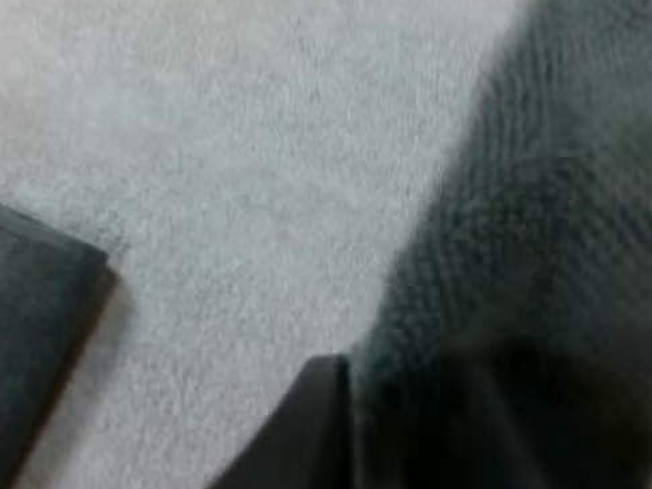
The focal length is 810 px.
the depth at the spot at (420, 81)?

Roughly 0.365 m.

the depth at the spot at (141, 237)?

Roughly 0.391 m.

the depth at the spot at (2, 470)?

Roughly 0.351 m.

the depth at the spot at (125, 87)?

Roughly 0.421 m.

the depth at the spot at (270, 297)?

Roughly 0.358 m.

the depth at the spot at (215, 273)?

Roughly 0.371 m.

